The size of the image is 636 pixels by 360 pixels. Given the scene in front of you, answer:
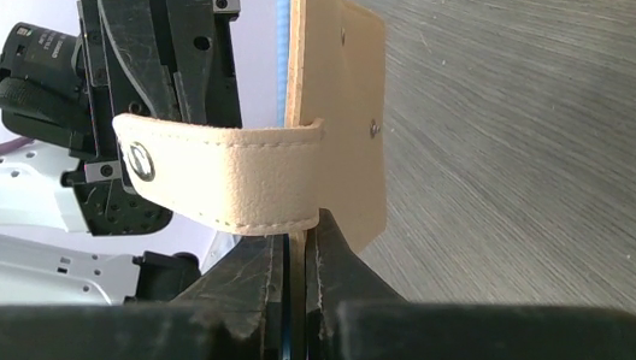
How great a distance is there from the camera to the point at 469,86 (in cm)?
36.8

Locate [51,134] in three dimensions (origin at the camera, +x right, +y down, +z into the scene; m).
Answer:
(-0.172, -0.030, 0.330)

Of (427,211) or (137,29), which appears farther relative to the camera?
(427,211)

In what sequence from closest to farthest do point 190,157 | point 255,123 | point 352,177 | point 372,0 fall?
point 190,157 < point 352,177 < point 372,0 < point 255,123

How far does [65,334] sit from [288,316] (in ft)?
0.21

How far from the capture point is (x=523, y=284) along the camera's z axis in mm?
278

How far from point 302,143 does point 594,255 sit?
0.640ft

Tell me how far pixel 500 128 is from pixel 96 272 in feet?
1.21

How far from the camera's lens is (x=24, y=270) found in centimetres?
44.2

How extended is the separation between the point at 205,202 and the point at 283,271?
27 millimetres

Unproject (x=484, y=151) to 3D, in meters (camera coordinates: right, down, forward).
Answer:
(0.106, -0.019, 0.334)

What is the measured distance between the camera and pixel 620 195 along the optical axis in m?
0.24

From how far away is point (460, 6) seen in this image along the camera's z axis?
15.90 inches

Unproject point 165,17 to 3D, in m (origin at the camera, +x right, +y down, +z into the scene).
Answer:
(-0.068, -0.073, 0.229)

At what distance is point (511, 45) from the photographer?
0.34 m

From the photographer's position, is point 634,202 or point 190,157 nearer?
point 190,157

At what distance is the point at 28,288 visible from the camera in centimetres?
44.0

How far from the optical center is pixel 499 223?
305 millimetres

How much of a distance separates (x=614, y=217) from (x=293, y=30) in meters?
0.20

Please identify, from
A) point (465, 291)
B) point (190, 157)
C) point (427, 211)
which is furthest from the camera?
point (427, 211)

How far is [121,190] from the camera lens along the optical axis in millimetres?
350

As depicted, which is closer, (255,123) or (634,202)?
(634,202)

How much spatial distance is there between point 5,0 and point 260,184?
2.221 ft
